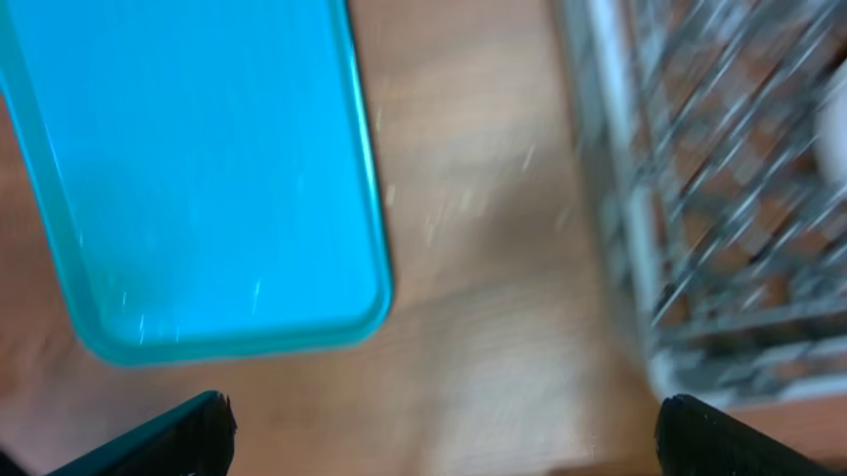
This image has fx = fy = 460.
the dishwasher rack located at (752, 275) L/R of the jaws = right
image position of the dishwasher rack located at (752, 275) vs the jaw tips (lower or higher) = higher
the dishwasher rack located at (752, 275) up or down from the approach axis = down
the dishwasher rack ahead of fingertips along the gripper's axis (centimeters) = 22.8
